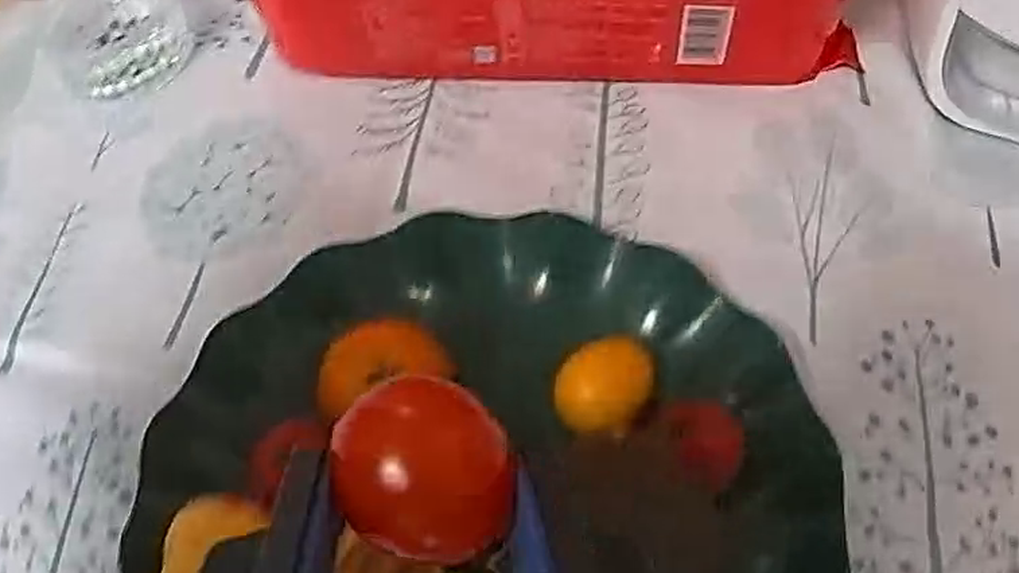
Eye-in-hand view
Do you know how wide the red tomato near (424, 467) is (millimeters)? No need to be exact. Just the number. 26
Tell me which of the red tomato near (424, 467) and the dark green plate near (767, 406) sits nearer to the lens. red tomato
